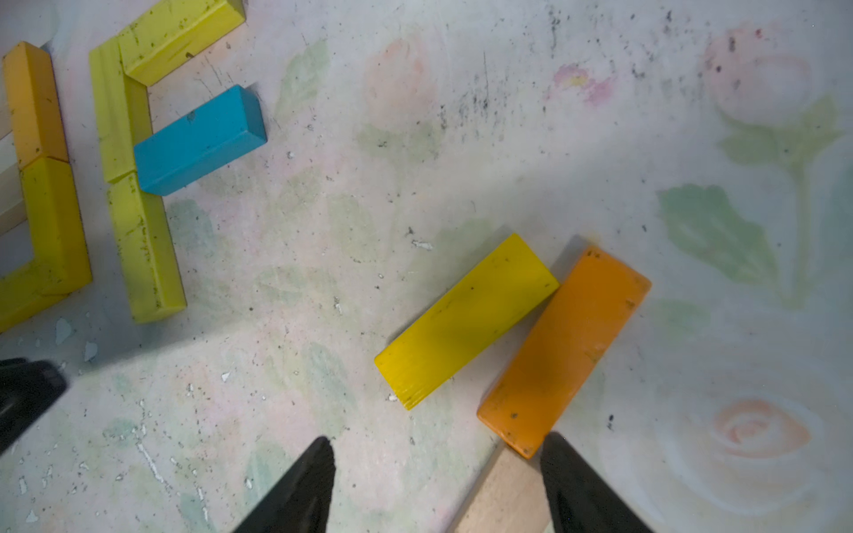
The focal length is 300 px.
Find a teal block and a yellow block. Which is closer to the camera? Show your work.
Teal block: pixel (217, 132), depth ~ 18.2 cm
Yellow block: pixel (511, 282), depth ~ 13.6 cm
Comparison: 13.6 < 18.2
Answer: yellow block
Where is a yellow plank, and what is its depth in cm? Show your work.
Position in the image: (143, 239)
Opposite edges: (128, 174), (161, 318)
Size in the image = sqrt((161 - 128)**2 + (318 - 174)**2) = 148 px
Actual size ~ 9.4 cm
Distance = focal length * actual size / size in the image = 300 * 9.4 / 148 = 19.1 cm
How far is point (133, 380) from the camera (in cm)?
21.6
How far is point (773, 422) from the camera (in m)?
0.121
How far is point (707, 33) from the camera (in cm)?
13.2
